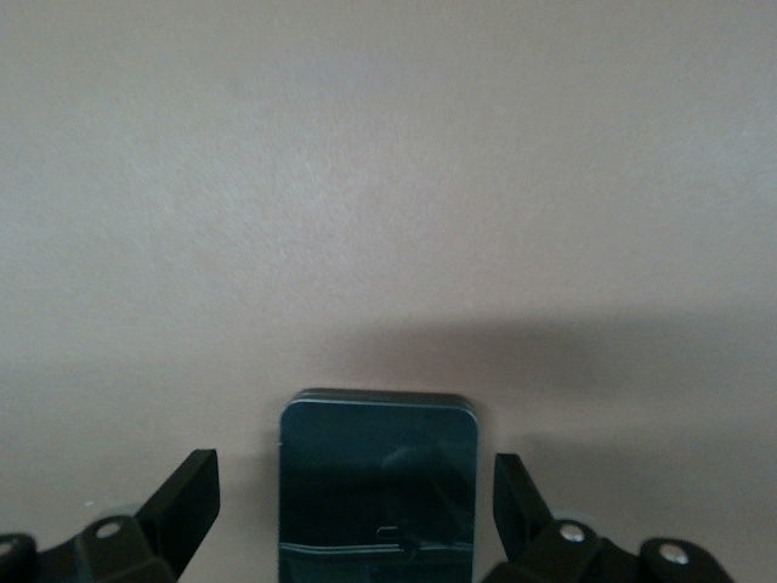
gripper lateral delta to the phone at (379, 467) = 6 mm to the right
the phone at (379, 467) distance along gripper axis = 7 mm
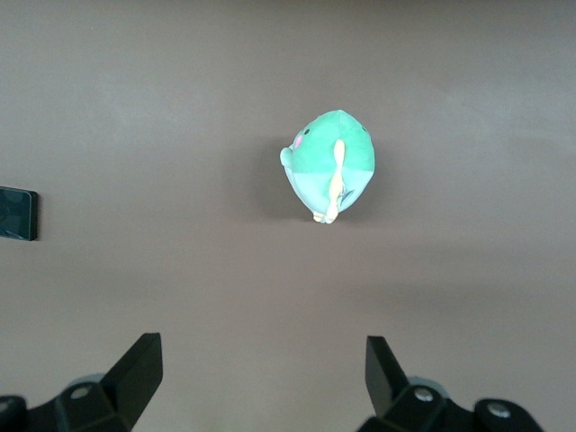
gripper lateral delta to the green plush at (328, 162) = 57 mm to the right
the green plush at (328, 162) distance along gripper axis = 247 mm
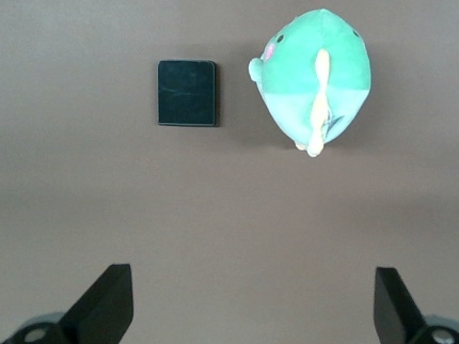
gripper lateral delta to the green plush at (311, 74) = 36 mm to the right
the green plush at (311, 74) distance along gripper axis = 202 mm
